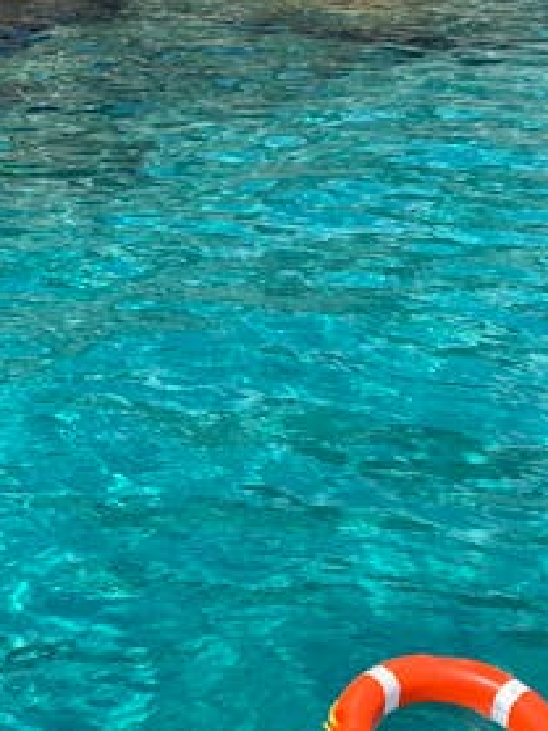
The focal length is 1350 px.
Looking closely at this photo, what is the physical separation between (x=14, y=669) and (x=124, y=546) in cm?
82

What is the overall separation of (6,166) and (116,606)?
19.0 feet

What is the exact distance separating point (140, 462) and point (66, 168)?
461cm

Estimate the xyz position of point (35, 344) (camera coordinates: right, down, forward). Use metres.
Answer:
(-1.23, -0.11, 6.91)

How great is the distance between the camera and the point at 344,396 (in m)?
6.42

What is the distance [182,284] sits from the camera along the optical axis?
7743 millimetres

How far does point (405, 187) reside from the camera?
9.43 metres

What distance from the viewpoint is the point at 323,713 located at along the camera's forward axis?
4.36m

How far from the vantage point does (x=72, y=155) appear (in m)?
10.2

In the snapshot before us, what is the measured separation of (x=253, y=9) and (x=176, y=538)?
1110 cm

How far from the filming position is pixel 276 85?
480 inches

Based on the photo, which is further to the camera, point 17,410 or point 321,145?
point 321,145

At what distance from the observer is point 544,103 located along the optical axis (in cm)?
1147

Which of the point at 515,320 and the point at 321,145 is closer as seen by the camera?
the point at 515,320

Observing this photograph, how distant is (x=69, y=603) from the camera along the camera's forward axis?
192 inches

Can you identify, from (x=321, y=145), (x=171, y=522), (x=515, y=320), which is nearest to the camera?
(x=171, y=522)

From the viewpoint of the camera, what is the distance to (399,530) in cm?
535

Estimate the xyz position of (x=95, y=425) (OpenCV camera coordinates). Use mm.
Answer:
(-811, 274, 6107)

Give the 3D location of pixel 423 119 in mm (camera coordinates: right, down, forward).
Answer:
(1191, -1984, 11072)

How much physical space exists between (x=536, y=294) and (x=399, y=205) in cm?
175

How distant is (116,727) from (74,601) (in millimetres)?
713

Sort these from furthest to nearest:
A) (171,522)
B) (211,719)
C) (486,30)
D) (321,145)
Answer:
1. (486,30)
2. (321,145)
3. (171,522)
4. (211,719)
